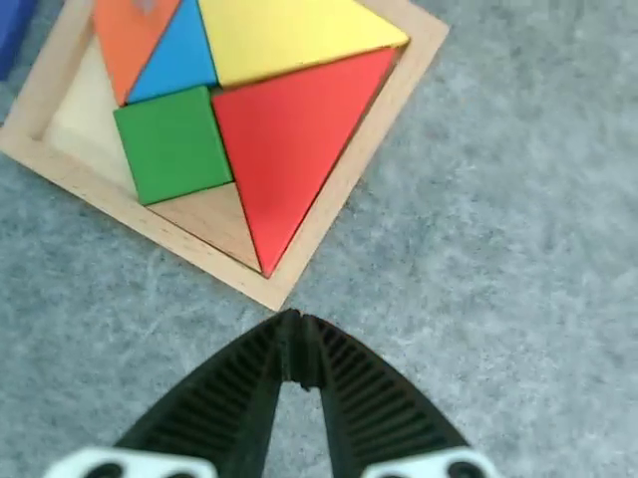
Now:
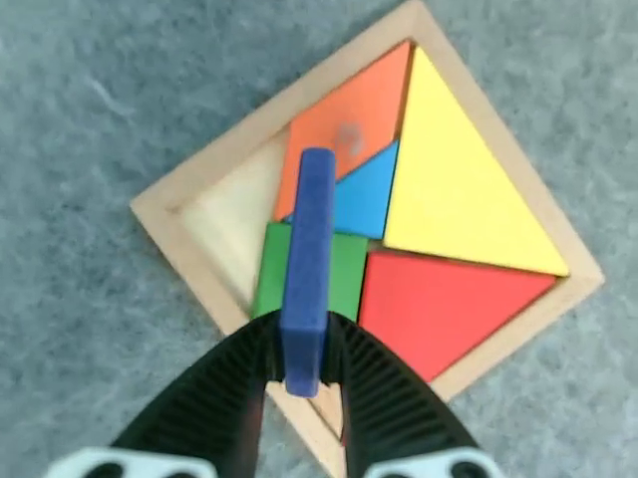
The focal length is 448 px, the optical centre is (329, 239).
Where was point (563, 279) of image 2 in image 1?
[406, 44]
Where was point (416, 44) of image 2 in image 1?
out of view
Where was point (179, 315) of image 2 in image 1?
[90, 227]
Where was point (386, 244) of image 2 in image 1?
[223, 84]
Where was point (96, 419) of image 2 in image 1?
[65, 340]
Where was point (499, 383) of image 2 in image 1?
[395, 172]
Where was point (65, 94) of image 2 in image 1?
out of view
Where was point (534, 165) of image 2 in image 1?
out of view
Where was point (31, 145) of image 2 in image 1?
out of view
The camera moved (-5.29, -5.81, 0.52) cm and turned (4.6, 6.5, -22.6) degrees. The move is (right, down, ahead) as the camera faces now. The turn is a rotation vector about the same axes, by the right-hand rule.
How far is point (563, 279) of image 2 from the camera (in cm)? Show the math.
Same point in image 1: (406, 44)
Lens distortion: small
Without the rotation = (406, 44) rotated by (-4.6, -6.5, 22.6) degrees = (413, 120)
Disparity in y = 120 - 279 = -159 px
Pixels from centre = 120 - 239 = -119 px
Depth = (focal length · move down - pixels from centre · move ahead) / disparity = (448 · (-5.81) - (-119) · 0.52) / (-159) = (-2602.88 - (-61.88)) / (-159) = -2541 / (-159) = 16.0 cm
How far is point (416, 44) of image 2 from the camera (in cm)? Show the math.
Same point in image 1: out of view, so can't triangulate
Depth by eye ≈ 15.5 cm
